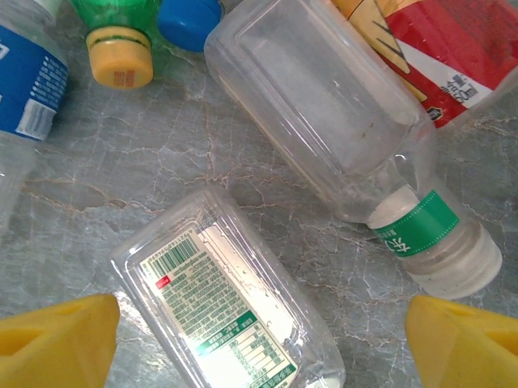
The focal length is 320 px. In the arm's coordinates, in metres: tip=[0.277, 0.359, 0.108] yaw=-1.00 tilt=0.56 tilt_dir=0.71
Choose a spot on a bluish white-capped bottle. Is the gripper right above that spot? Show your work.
Bluish white-capped bottle: at (33, 64)
Going straight down, the gripper lands at: (270, 287)
Offset right in the picture ≈ -0.118 m
Offset up in the picture ≈ 0.104 m
Picture right, in the arm's axes = (cos(yaw), sin(yaw)) = (cos(-1.00), sin(-1.00)) = (0.540, -0.841)
Picture up, in the arm's axes = (-sin(yaw), cos(yaw)) = (0.841, 0.540)
Move = offset right · picture right + offset up · picture up = -0.118 · (0.540, -0.841) + 0.104 · (0.841, 0.540) = (0.024, 0.155) m
New position = tip + move = (0.277, 0.359) + (0.024, 0.155) = (0.301, 0.514) m
Distance to move = √(0.024² + 0.155²) = 0.157 m
Lined up (within 0.02 m)? 0.157 ≥ 0.02, so no
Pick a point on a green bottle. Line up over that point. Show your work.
Green bottle: at (117, 40)
Going straight down, the gripper lands at: (270, 287)
Offset right in the picture ≈ -0.075 m
Offset up in the picture ≈ 0.113 m
Picture right, in the arm's axes = (cos(yaw), sin(yaw)) = (cos(-1.00), sin(-1.00)) = (0.540, -0.841)
Picture up, in the arm's axes = (-sin(yaw), cos(yaw)) = (0.841, 0.540)
Move = offset right · picture right + offset up · picture up = -0.075 · (0.540, -0.841) + 0.113 · (0.841, 0.540) = (0.055, 0.124) m
New position = tip + move = (0.277, 0.359) + (0.055, 0.124) = (0.332, 0.483) m
Distance to move = √(0.055² + 0.124²) = 0.136 m
Lined up to begin with (within 0.02 m)? 0.136 ≥ 0.02, so no
